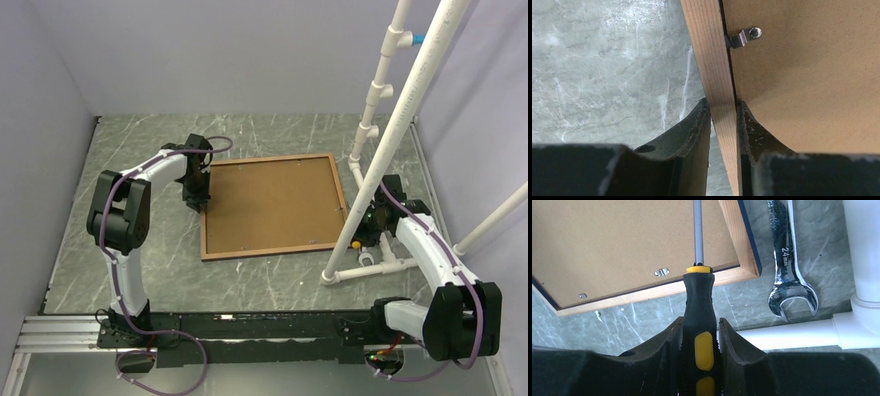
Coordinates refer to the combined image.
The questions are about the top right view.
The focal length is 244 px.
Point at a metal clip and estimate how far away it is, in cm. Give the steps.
Pixel: (745, 38)
Opposite edges: (725, 44), (761, 31)
Size in pixels = √((761 − 725)² + (44 − 31)²) = 38 px
Real size ≈ 1.9 cm
Depth = focal length × real size / size in pixels = 244 × 1.9 / 38 = 12.2 cm
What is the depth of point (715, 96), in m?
0.136
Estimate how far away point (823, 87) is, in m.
0.149
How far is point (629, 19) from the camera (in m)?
0.116
